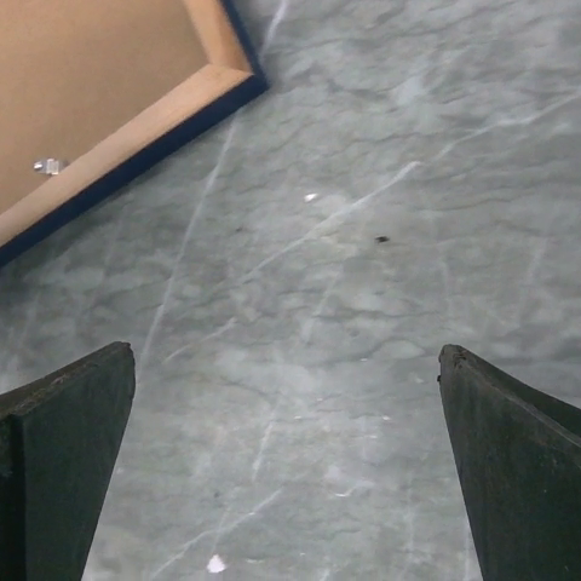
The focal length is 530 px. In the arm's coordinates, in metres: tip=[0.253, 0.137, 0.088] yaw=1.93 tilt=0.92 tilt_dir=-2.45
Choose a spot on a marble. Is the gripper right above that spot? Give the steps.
Marble: pixel (561, 139)
Going straight down, the gripper lands at: (365, 328)
Error right in the image ≈ 0.073 m
Error up in the image ≈ 0.072 m
Image right, in the arm's axes = (cos(yaw), sin(yaw)) = (cos(1.93), sin(1.93)) = (-0.352, 0.936)
Image up, in the arm's axes = (-sin(yaw), cos(yaw)) = (-0.936, -0.352)
Move = error right × image right + error up × image up = 0.073 × (-0.352, 0.936) + 0.072 × (-0.936, -0.352) = (-0.093, 0.043) m
Goal = tip + move = (0.253, 0.137) + (-0.093, 0.043) = (0.160, 0.180) m
Distance to move = √((-0.093)² + 0.043²) = 0.102 m
Lined up (within 0.02 m)? 0.102 ≥ 0.02, so no
